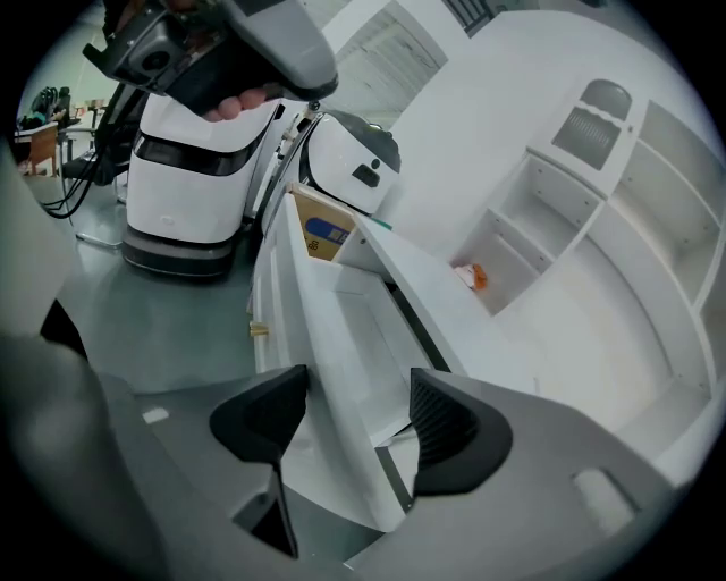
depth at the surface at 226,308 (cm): 71.8
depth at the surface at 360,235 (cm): 36.8
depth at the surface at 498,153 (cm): 55.4
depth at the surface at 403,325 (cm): 38.4
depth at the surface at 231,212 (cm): 65.0
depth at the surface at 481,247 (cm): 59.5
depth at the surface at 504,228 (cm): 44.7
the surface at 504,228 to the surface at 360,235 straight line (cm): 48.0
